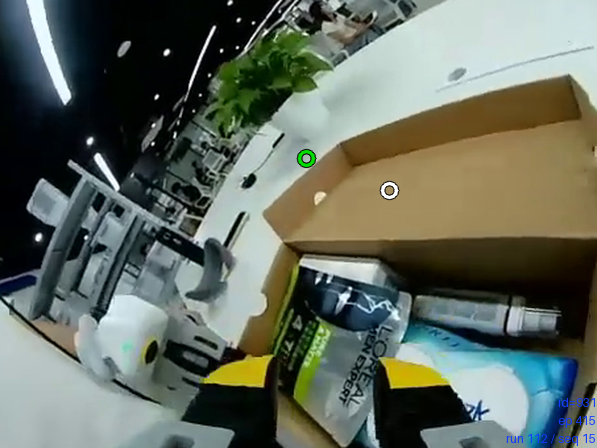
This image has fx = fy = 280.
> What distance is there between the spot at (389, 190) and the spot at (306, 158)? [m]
0.472 m
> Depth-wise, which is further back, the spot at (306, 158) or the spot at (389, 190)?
the spot at (306, 158)
